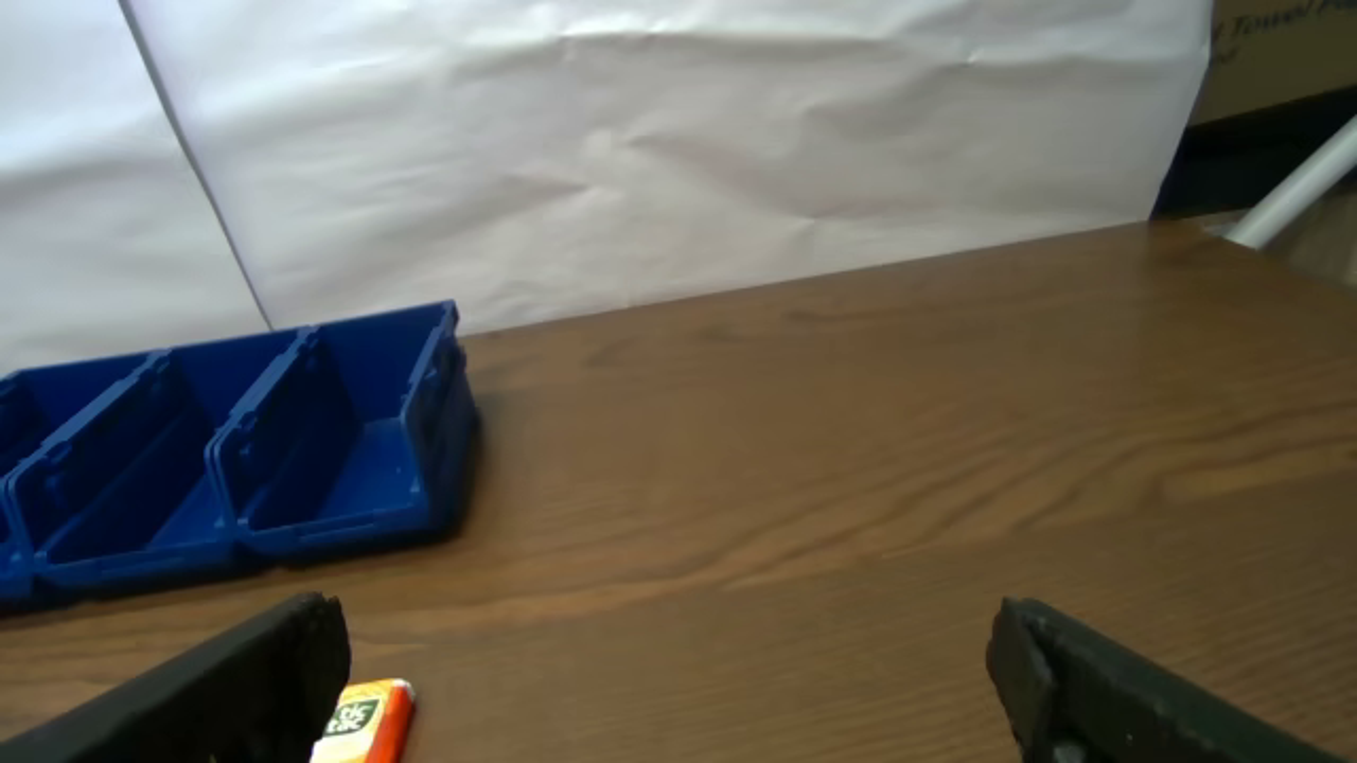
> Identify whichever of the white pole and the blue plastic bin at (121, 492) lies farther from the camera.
From the camera's viewpoint, the farther of the white pole and the blue plastic bin at (121, 492) is the white pole.
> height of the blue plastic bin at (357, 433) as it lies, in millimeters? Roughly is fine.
The blue plastic bin at (357, 433) rises 82 millimeters from the table.
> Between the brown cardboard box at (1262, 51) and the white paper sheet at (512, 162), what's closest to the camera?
Between the white paper sheet at (512, 162) and the brown cardboard box at (1262, 51), the nearer to the camera turns out to be the white paper sheet.
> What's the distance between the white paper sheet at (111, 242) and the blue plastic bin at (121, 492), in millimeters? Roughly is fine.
The blue plastic bin at (121, 492) lies at a distance from the white paper sheet at (111, 242) of about 250 millimeters.
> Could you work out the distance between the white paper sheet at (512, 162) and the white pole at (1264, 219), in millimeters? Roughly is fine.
Measured point to point, the white paper sheet at (512, 162) and the white pole at (1264, 219) are 750 millimeters apart.
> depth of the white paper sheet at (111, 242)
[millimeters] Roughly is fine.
In camera coordinates, the white paper sheet at (111, 242) has a depth of 533 millimeters.
